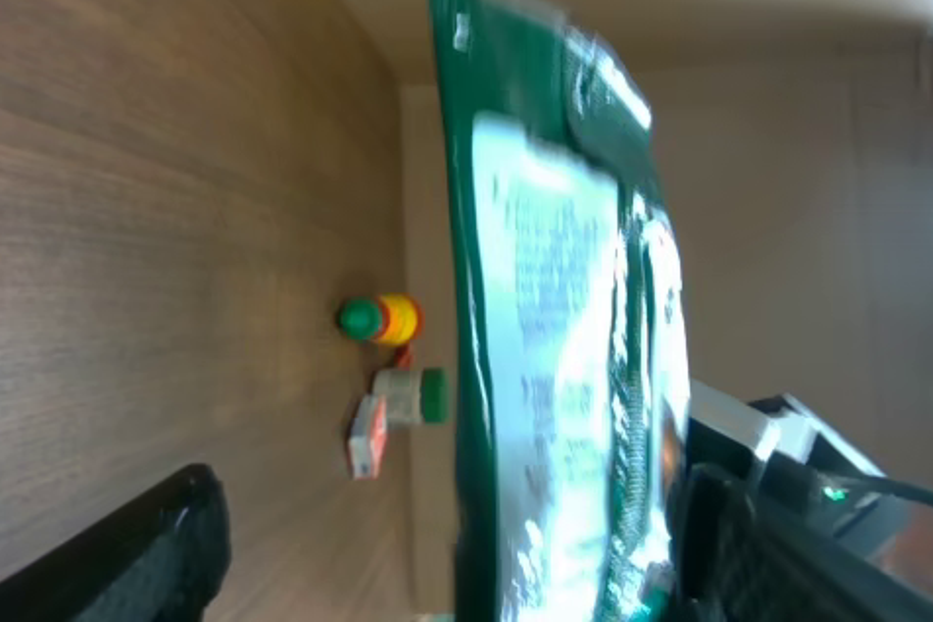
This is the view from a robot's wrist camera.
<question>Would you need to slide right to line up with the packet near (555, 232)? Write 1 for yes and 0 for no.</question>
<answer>1</answer>
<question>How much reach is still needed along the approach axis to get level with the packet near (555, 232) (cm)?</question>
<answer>1.1 centimeters.</answer>
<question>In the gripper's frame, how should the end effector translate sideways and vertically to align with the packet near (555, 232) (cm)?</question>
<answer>Right: 1.4 centimeters, up: 3.8 centimeters.</answer>
